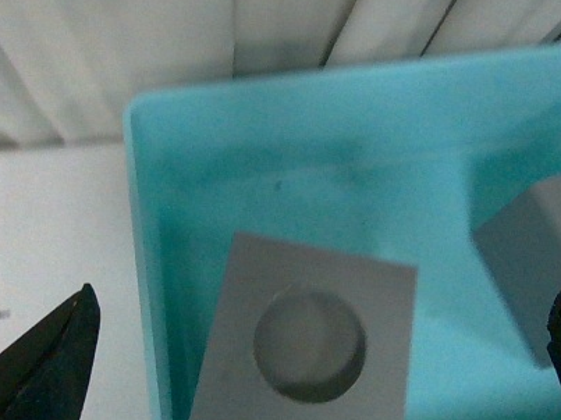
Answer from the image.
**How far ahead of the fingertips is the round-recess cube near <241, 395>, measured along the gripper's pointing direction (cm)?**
The round-recess cube near <241, 395>: 8.0 centimeters.

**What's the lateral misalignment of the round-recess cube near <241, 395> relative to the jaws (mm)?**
17 millimeters to the left, approximately.

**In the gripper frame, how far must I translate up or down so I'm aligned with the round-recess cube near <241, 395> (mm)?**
Move the gripper 127 millimeters down.

